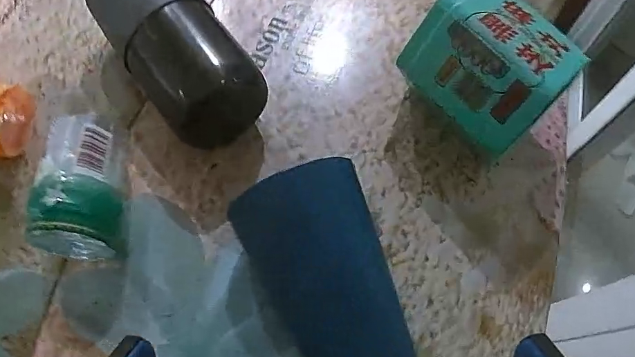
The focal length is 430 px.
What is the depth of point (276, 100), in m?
0.304
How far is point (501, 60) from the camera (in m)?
0.218
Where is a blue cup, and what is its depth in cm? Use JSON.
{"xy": [305, 228], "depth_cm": 20.0}
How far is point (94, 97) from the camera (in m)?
0.294
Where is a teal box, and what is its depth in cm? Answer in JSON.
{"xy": [481, 53], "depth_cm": 22.3}
